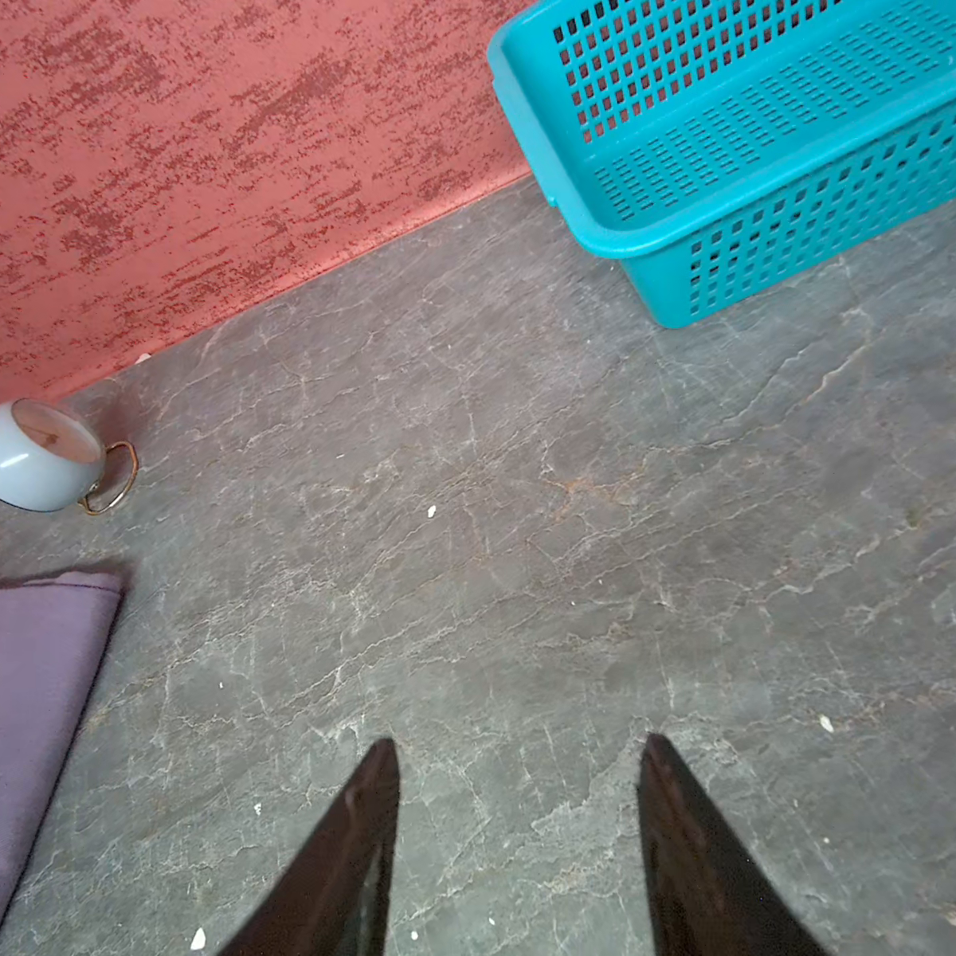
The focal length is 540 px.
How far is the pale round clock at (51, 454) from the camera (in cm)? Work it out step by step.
True size ≈ 8.2 cm
Endpoints: (26, 508), (71, 415)
Apparent size = √((71 − 26)² + (508 − 415)²) = 103 px
Distance from the camera = focal length × true size ÷ apparent size = 540 × 8.2 ÷ 103 = 43.0 cm
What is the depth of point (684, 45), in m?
0.399
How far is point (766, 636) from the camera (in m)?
0.249
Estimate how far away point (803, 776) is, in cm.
22.1
